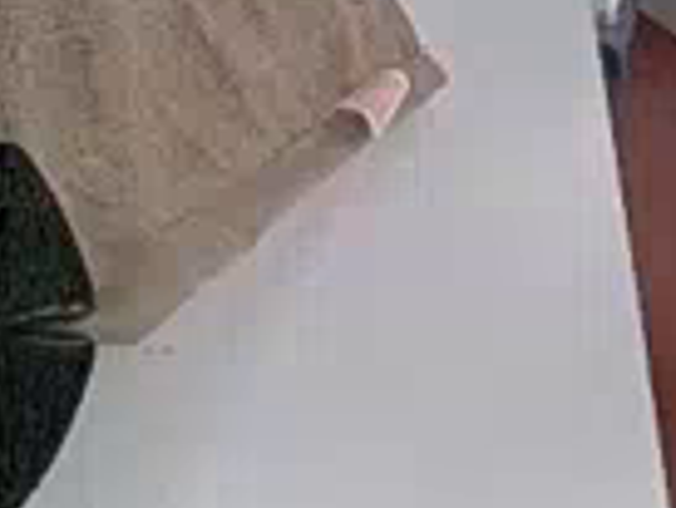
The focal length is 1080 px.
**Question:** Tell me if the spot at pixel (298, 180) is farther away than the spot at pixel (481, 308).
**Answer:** Nope

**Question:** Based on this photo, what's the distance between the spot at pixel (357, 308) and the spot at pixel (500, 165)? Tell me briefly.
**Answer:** Close to 115mm.

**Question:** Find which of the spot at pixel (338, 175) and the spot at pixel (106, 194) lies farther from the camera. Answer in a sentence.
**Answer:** The spot at pixel (338, 175), it's more distant.

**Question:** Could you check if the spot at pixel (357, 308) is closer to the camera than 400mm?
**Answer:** Yep

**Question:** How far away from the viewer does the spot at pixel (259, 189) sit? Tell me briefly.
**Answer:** 309mm or so.

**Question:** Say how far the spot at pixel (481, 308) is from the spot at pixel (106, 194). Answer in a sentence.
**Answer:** The distance is about 164mm.

